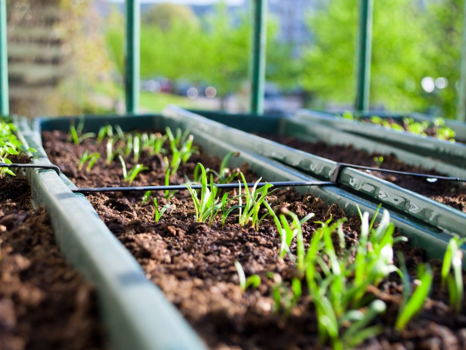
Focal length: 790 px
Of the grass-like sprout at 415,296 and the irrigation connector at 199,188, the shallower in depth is the grass-like sprout.
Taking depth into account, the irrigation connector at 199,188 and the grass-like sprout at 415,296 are 19 cm apart.
